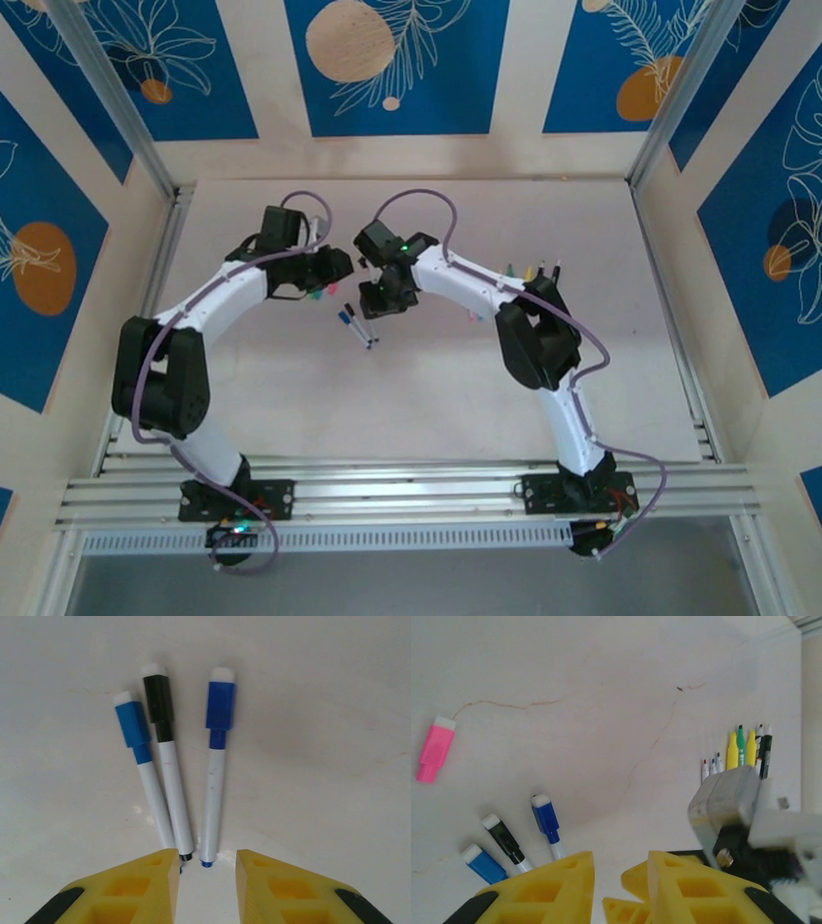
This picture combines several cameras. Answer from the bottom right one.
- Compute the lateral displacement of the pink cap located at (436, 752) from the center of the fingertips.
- Roughly 0.112m left for the pink cap located at (436, 752).
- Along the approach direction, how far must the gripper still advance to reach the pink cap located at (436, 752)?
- Roughly 0.072m.
